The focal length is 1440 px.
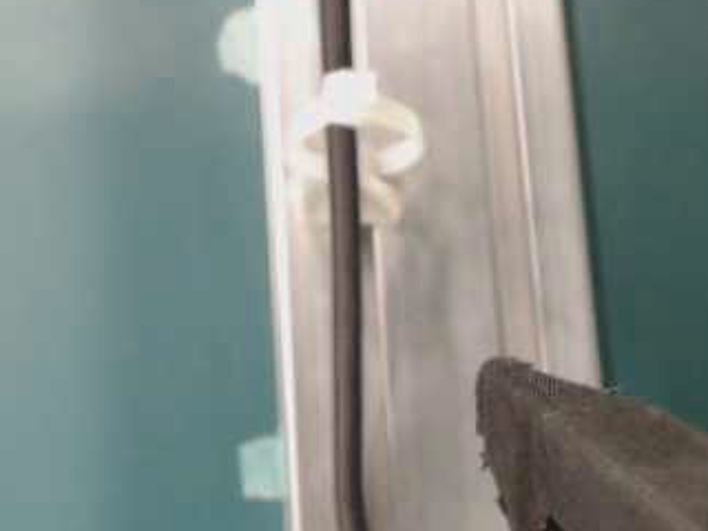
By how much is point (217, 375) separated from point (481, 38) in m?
0.087

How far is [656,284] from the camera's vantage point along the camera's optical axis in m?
0.310

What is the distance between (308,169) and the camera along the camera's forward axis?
0.941ft

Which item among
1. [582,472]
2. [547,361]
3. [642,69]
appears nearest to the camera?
[582,472]

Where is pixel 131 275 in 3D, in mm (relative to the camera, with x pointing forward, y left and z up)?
(300, 47, -2)

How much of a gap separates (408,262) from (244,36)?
7.0 centimetres

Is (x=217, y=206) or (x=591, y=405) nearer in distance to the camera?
(x=591, y=405)

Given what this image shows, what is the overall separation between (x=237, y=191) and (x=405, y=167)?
1.83 inches

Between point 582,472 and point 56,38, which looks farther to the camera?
point 56,38

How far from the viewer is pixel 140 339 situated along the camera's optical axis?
11.67 inches

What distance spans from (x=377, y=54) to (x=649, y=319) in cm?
8.0

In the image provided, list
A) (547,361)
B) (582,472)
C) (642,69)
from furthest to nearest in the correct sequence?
(642,69) → (547,361) → (582,472)

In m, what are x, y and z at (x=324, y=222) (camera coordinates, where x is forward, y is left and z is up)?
(0.286, 0.006, 0.009)

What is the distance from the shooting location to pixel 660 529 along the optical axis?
0.100 metres

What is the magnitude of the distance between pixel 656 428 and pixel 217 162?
0.197 meters

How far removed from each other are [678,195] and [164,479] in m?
0.125

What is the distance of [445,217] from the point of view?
0.285m

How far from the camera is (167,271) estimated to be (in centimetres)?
30.1

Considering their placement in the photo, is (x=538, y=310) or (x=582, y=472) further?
(x=538, y=310)

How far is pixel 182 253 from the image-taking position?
0.993 ft

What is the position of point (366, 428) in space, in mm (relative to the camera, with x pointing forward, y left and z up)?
(272, -2, -31)

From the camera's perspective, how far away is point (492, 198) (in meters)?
0.287

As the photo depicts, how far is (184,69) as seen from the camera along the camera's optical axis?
12.38 inches
